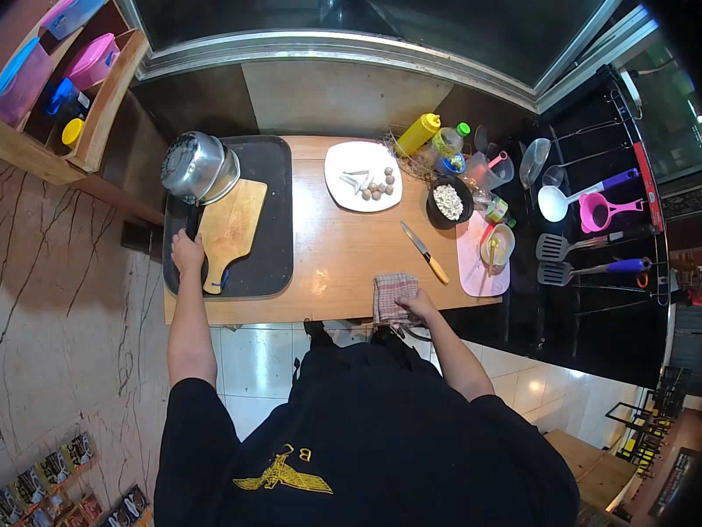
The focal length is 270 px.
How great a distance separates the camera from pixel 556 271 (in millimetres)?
546

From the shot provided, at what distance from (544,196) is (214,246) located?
856mm

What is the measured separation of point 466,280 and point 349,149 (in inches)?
20.81

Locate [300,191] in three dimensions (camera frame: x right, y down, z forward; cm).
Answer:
(-13.3, -19.4, 69.1)

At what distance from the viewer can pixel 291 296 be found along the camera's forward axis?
2.187 feet

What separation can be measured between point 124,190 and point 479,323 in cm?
123.9

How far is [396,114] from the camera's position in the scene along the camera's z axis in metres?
0.693

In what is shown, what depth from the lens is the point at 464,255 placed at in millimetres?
801

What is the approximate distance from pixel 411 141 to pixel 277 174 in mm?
396

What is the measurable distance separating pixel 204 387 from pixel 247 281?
37.4cm

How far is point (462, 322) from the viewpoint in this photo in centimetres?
108.7

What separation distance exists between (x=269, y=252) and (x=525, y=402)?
80.33 inches

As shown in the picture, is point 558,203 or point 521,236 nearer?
point 558,203

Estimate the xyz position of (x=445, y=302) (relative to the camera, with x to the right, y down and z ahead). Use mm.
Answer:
(283, 112, 762)

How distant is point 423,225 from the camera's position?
780mm

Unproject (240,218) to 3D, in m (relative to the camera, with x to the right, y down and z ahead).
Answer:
(-0.274, -0.115, 0.629)

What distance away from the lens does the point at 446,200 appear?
77.0cm

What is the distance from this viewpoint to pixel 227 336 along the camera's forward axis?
126.5cm

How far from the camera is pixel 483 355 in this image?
4.945 ft

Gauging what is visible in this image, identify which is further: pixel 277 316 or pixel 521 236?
pixel 521 236

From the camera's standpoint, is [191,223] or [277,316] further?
[277,316]
